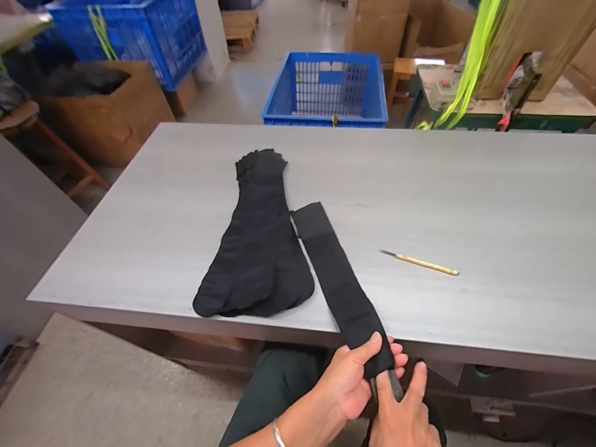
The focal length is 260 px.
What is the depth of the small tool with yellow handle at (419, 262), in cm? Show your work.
Opposite edges: (379, 251), (459, 274)
Real size ≈ 16.3 cm
Apparent size = √((459 - 379)² + (274 - 251)²) = 83 px
Depth = focal length × real size / apparent size = 260 × 16.3 / 83 = 51.1 cm
